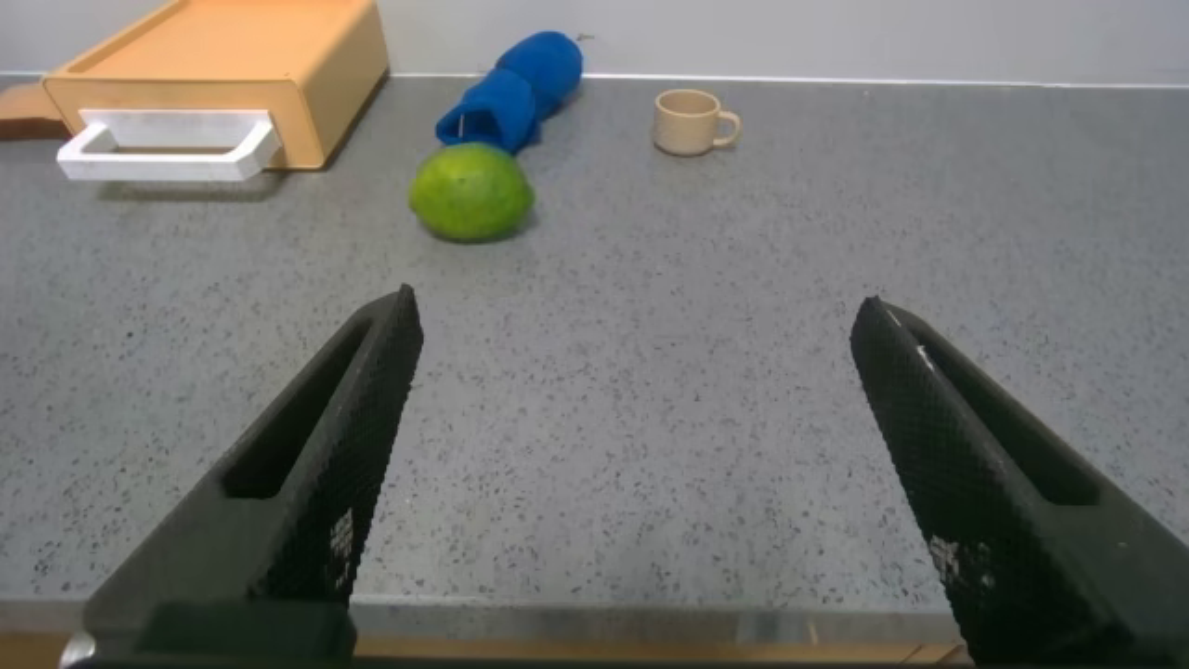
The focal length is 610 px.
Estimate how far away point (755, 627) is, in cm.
25.3
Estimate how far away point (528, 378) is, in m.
0.339
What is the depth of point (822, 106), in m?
0.595
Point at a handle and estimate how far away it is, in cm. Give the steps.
Position in the image: (121, 129)
Endpoints: (64, 145), (279, 145)
Size in the image = 279 - 64 = 215 px
Real size ≈ 15.3 cm
Depth = focal length × real size / size in the image = 610 × 15.3 / 215 = 43.4 cm
